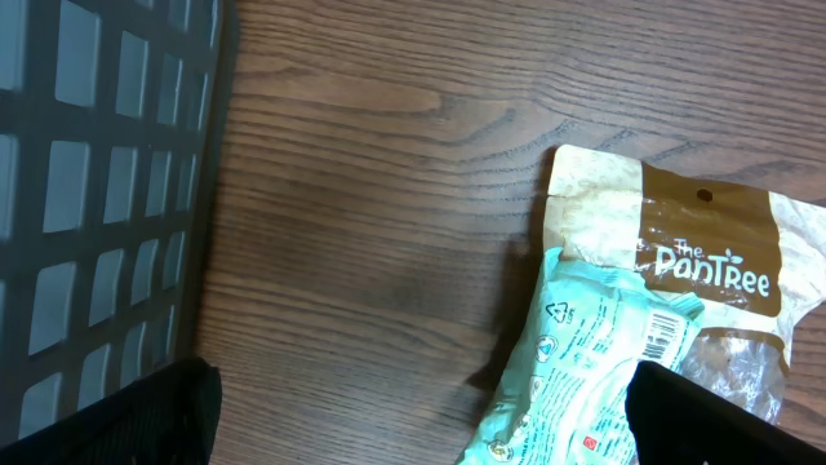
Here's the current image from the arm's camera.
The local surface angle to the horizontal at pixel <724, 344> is 11 degrees.
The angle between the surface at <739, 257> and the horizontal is 22 degrees.
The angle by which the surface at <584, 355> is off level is 13 degrees.
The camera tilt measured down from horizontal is 82 degrees.
